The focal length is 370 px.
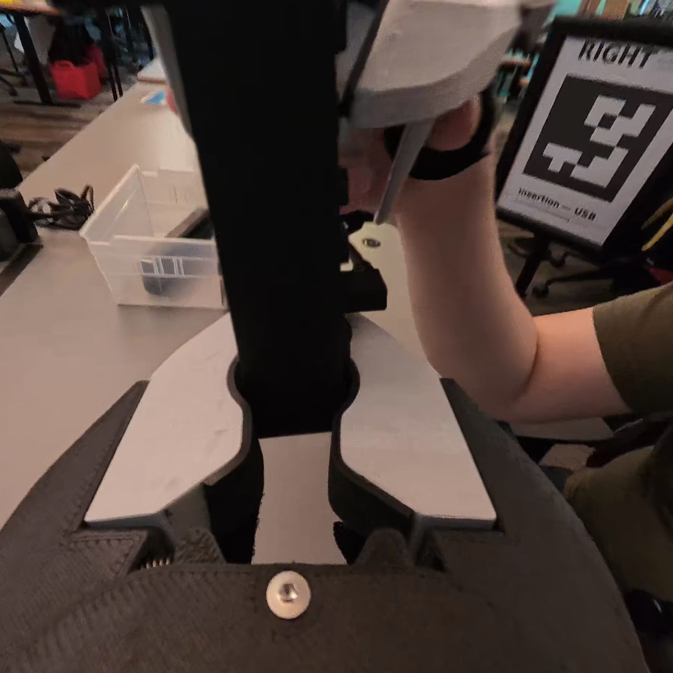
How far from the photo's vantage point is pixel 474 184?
0.674 ft

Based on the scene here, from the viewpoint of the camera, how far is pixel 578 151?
2.138 ft

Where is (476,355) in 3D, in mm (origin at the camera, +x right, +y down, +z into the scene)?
(109, 15, 308)

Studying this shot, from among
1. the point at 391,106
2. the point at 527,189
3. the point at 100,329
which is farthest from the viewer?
the point at 527,189

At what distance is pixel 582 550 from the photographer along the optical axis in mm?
63

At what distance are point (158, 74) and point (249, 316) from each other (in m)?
1.99

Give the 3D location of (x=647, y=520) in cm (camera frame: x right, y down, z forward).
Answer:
(28.1, 16.8, 37.0)

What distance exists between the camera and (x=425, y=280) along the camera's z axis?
260mm

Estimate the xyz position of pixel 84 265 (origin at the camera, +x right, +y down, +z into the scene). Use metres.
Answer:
(-0.360, -0.102, 0.492)

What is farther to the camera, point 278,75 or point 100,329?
point 100,329

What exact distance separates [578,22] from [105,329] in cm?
78.5

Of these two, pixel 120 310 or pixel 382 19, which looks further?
pixel 120 310

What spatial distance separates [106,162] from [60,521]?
1.02m

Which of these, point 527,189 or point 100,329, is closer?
point 100,329

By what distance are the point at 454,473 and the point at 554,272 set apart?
2.42m

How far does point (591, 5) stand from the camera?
4.39 metres

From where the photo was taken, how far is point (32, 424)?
310mm

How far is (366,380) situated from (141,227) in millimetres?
553

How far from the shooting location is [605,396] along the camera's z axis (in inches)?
13.64

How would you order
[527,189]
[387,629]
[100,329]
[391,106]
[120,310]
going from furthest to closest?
[527,189]
[120,310]
[100,329]
[391,106]
[387,629]

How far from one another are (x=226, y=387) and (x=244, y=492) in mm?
27

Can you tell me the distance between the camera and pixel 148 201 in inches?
21.40

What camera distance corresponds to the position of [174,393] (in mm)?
85
